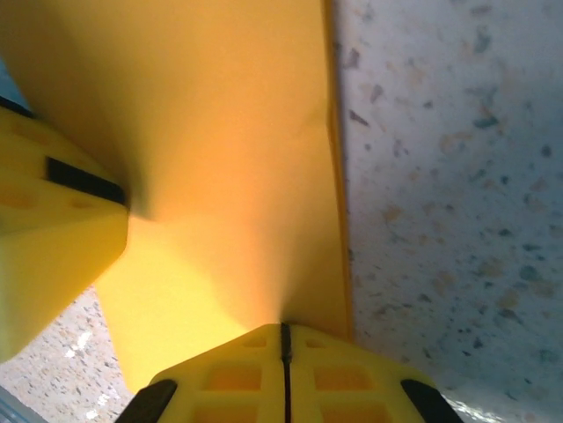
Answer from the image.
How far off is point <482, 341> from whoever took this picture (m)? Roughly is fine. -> 0.07 meters
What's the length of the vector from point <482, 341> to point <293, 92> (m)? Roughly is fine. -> 0.06 meters
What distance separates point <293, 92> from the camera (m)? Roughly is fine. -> 0.07 meters
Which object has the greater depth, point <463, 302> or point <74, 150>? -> point <74, 150>
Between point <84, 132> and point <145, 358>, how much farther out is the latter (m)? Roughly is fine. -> 0.03 meters
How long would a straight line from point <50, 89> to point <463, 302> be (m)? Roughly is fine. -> 0.12 meters
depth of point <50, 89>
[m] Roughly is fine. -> 0.10 meters
